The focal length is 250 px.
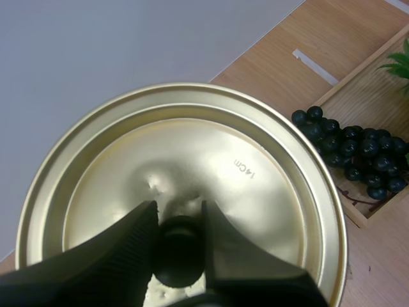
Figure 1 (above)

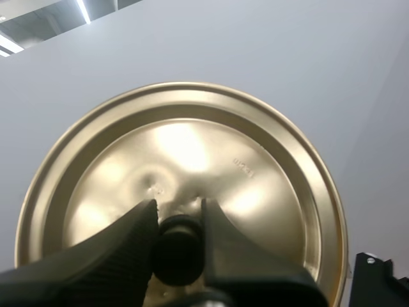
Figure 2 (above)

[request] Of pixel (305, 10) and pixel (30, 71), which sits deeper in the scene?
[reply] pixel (305, 10)
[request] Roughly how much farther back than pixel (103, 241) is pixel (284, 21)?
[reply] 332mm
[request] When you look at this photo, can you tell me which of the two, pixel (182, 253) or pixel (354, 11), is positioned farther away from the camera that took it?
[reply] pixel (354, 11)
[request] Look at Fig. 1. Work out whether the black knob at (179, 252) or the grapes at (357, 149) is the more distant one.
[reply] the grapes
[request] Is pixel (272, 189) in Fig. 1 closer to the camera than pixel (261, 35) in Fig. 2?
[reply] yep
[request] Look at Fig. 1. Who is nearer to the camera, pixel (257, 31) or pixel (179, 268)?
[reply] pixel (179, 268)
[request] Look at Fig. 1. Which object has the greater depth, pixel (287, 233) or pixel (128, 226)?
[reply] pixel (287, 233)
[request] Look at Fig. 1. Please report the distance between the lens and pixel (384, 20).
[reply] 387mm
